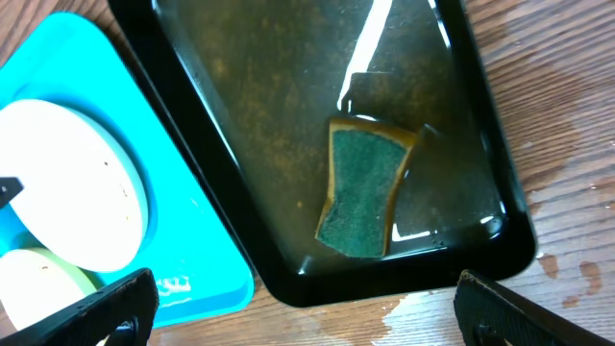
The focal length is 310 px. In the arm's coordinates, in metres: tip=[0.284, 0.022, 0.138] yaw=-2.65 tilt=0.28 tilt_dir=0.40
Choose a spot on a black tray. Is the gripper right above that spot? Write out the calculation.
Black tray: at (288, 96)
Going straight down, the gripper lands at: (356, 158)
Error right in the image ≈ -0.055 m
Error up in the image ≈ 0.031 m
Image right, in the arm's axes = (cos(yaw), sin(yaw)) = (cos(-2.65), sin(-2.65)) = (-0.882, -0.472)
Image up, in the arm's axes = (-sin(yaw), cos(yaw)) = (0.472, -0.882)
Move = error right × image right + error up × image up = -0.055 × (-0.882, -0.472) + 0.031 × (0.472, -0.882) = (0.063, -0.001) m
Goal = tip + move = (0.284, 0.022) + (0.063, -0.001) = (0.347, 0.021) m
Length of the move = √(0.063² + (-0.001)²) = 0.063 m
Lined up (within 0.02 m)? 0.063 ≥ 0.02, so no
